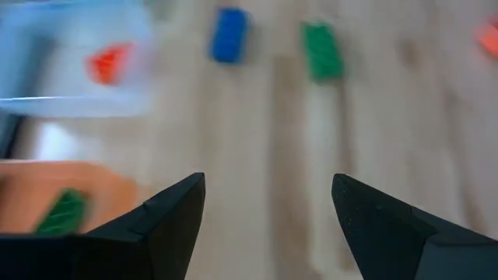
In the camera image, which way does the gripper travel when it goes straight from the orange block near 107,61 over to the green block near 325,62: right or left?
Right.
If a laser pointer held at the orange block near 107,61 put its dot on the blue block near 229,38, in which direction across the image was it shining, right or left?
Right.
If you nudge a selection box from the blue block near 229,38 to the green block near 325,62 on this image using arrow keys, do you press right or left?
Right.
